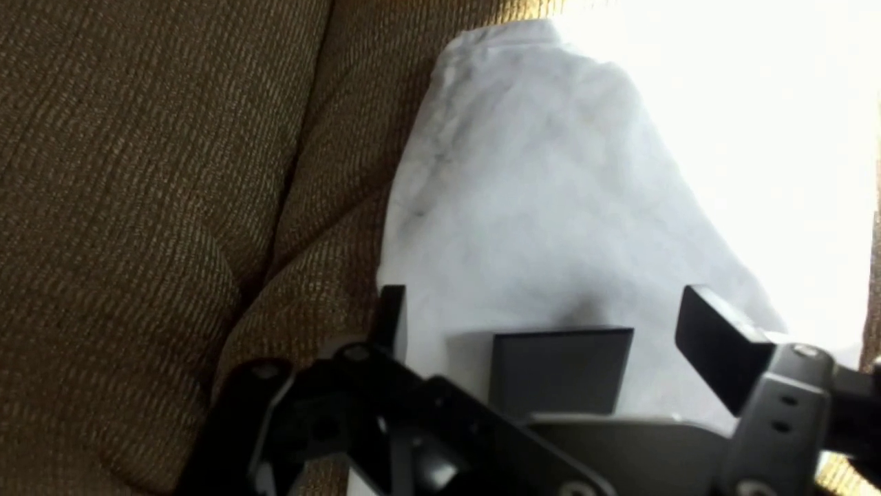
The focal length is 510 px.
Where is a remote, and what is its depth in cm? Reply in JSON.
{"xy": [560, 371], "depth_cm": 18.2}
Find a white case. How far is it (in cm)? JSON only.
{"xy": [523, 193], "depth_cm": 19.1}
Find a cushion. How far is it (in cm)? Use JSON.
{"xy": [358, 151], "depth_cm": 24.4}
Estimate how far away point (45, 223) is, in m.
0.198
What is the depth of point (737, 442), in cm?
7.9
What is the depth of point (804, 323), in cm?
19.1
